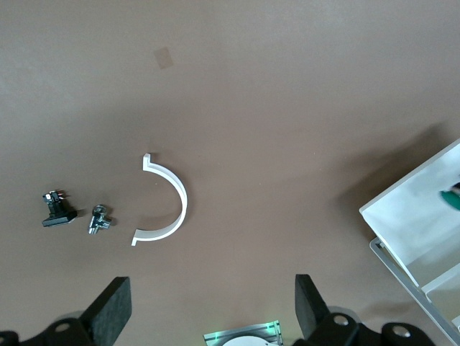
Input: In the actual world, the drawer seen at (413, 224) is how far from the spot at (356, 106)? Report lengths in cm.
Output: It comes to 26.7 centimetres.
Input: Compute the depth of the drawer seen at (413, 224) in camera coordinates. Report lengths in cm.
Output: Somewhere near 55.1 centimetres.
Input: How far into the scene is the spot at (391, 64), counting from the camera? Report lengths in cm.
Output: 47.0 centimetres, roughly.
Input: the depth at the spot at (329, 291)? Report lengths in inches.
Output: Estimated at 26.0 inches.
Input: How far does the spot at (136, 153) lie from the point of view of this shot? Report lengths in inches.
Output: I'd say 19.7 inches.
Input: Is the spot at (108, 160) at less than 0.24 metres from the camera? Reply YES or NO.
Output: NO
